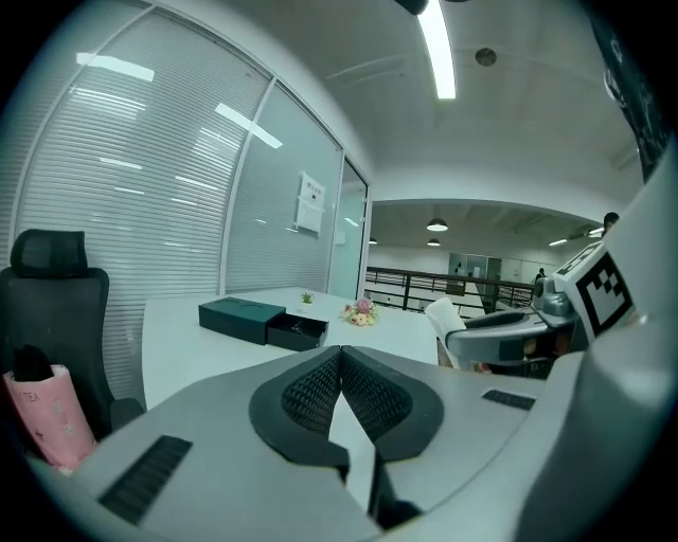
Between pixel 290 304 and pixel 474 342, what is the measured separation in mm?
791

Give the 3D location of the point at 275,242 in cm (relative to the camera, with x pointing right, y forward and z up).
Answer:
(-46.2, 112.3, 19.8)

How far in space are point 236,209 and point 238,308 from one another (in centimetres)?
68.8

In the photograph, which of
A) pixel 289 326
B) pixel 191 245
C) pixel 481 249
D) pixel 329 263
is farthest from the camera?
pixel 481 249

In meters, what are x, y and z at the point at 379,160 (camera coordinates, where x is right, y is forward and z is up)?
(0.792, 2.710, 2.134)

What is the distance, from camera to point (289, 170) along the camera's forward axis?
1129 mm

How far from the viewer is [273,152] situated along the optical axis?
968 mm

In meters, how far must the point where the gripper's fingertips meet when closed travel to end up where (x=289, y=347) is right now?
0.343

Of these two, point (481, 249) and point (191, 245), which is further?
point (481, 249)

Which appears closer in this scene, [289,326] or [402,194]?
[289,326]

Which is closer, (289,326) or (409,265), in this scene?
(289,326)

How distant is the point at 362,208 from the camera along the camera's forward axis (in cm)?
257.8

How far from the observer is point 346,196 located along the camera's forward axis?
81.50 inches

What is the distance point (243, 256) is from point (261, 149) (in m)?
0.743

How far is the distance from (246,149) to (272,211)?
44.7 centimetres

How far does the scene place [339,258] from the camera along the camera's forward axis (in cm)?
204.4

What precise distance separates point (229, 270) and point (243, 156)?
0.706m

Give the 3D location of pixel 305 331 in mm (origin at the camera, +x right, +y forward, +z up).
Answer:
(-109, 498, -203)

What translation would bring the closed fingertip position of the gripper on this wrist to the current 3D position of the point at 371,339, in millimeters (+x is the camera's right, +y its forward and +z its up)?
(98, 387, -176)

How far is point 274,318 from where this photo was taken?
0.436 m

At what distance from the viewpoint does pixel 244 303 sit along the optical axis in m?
0.499

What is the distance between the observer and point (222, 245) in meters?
0.769

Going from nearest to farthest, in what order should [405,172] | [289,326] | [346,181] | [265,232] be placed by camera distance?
[289,326]
[265,232]
[346,181]
[405,172]

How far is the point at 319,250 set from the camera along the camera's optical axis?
158.8 cm

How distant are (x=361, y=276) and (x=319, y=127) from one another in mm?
2181

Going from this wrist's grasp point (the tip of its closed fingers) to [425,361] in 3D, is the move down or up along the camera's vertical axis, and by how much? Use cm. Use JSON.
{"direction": "down", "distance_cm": 19.4}

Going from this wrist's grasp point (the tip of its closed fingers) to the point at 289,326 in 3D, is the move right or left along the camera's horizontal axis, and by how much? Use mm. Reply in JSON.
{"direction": "left", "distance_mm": 173}
